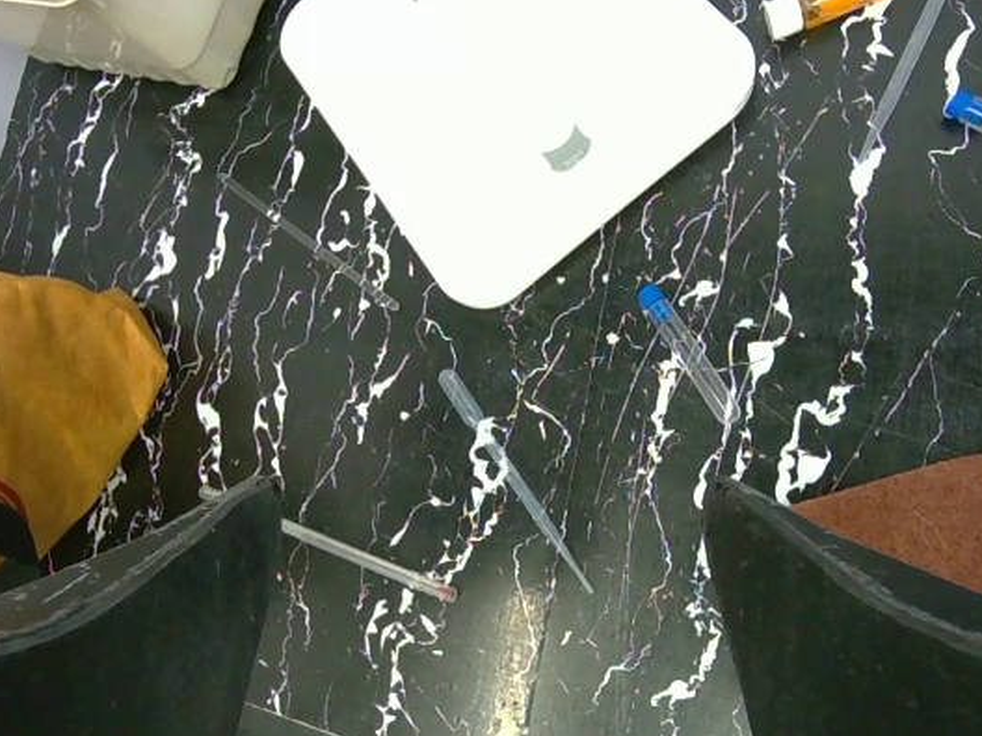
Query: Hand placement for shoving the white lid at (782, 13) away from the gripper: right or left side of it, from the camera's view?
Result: left
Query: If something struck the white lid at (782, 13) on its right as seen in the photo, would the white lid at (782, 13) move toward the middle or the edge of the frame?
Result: the middle
